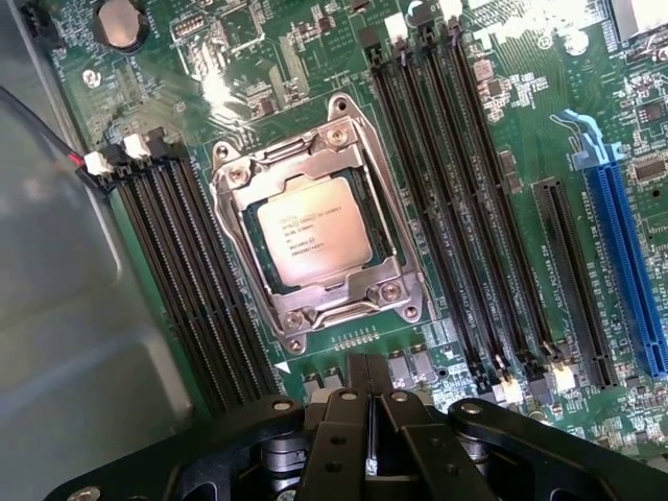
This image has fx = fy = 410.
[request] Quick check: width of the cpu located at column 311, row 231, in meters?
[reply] approx. 0.043 m
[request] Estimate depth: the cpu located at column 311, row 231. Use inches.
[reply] approx. 7.0 in
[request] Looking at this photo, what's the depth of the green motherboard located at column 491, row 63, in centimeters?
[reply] approx. 16.3 cm
